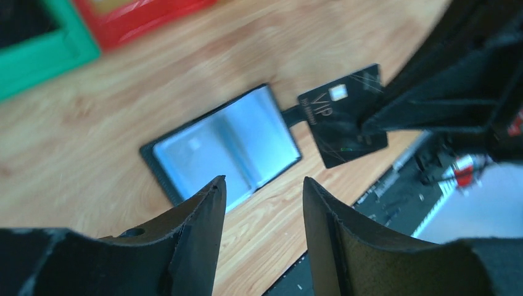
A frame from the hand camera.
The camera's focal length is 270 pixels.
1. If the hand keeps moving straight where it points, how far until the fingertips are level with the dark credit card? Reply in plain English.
The axial distance from the jaws to the dark credit card is 5.5 cm.
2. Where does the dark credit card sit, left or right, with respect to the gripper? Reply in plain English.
In this image, the dark credit card sits on the gripper's right.
